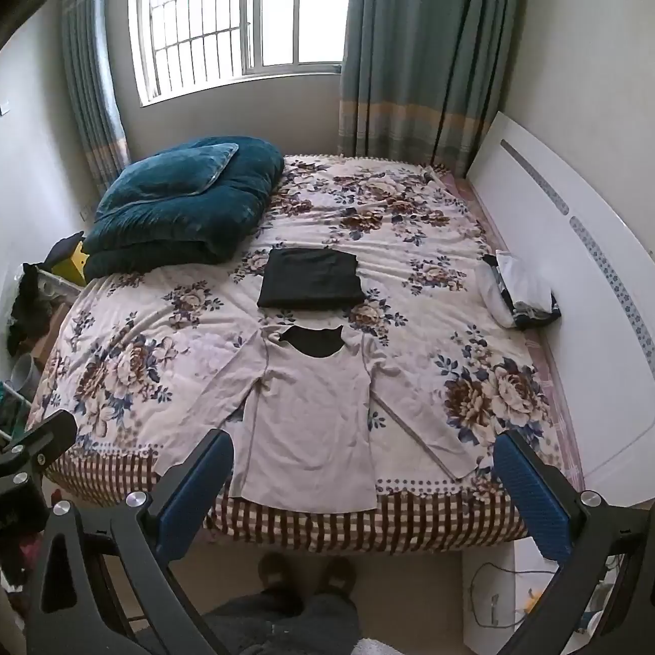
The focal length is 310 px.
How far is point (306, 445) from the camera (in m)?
0.691
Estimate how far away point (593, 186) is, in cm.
72.7
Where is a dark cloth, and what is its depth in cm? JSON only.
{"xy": [300, 278], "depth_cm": 95.7}
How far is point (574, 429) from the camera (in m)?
0.759
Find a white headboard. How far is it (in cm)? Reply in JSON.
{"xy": [610, 319], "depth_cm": 67.3}
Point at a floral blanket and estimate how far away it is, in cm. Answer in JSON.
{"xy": [140, 342], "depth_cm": 80.0}
